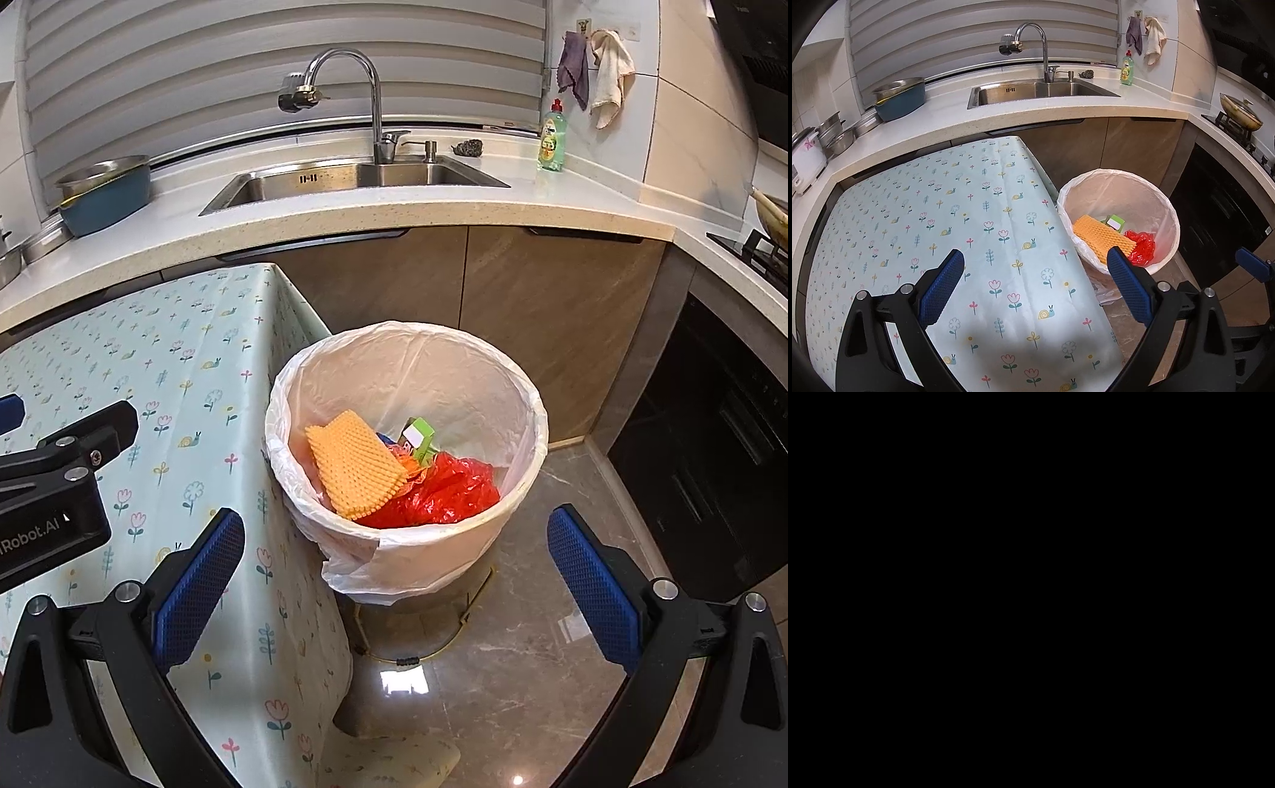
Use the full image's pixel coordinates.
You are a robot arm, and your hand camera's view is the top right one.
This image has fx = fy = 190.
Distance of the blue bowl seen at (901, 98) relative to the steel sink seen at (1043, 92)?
Around 27.0 inches
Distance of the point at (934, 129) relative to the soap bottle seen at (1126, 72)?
Around 39.8 inches
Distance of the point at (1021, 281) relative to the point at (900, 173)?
Around 17.1 inches
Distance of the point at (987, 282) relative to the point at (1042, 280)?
Around 2.7 inches
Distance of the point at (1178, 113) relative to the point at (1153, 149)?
Around 8.9 inches
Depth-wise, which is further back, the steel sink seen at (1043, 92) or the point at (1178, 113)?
The steel sink seen at (1043, 92)
